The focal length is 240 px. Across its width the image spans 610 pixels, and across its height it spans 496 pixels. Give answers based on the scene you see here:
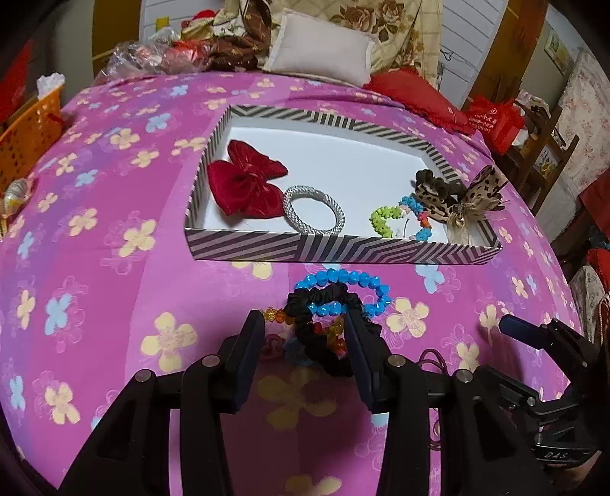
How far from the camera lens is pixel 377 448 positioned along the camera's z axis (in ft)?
0.371

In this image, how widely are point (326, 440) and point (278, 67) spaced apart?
95.6cm

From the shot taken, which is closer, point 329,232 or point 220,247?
point 220,247

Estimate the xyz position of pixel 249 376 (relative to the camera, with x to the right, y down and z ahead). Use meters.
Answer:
(-0.022, 0.047, 0.081)

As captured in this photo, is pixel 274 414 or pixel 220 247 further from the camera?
pixel 220 247

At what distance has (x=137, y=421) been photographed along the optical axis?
0.043m

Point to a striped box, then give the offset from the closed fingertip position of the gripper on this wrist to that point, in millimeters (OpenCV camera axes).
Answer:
(336, 250), offset (23, -39, 41)

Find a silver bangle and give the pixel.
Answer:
(313, 210)

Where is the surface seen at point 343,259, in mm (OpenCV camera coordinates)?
(30, 3, 185)

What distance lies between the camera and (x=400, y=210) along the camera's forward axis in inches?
9.16

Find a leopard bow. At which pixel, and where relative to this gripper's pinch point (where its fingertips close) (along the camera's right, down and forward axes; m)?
(458, 198), offset (0.195, -0.108, 0.117)

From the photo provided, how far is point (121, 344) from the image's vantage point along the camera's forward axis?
4.59 inches

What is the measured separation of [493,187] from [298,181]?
232 mm

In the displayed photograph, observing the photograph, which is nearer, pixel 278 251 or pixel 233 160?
pixel 278 251

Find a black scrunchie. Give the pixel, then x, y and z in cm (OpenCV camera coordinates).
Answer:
[324,301], at (1.3, 3.1, 15.5)

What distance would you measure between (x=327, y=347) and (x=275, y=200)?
127 mm

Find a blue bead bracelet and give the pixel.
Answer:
(355,282)

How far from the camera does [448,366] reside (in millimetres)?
155

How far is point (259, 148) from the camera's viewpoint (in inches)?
10.34

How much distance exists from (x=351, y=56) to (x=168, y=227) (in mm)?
931

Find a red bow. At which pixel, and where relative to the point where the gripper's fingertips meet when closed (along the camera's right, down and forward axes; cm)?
[244,183], offset (-5.0, -9.5, 5.4)

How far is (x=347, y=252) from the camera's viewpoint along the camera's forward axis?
0.174m

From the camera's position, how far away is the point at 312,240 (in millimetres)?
158
